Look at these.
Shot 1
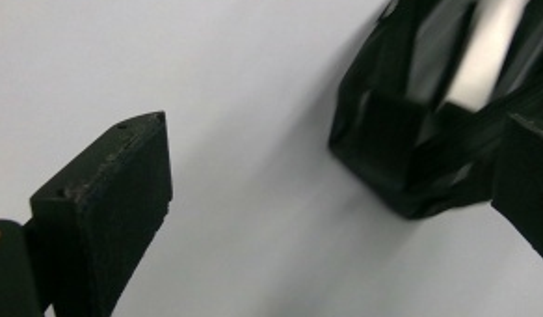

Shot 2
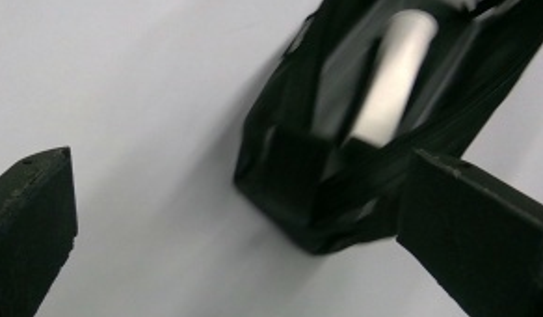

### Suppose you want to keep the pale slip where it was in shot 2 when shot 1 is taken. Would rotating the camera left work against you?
yes

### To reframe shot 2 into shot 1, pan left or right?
left

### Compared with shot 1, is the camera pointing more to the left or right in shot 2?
right

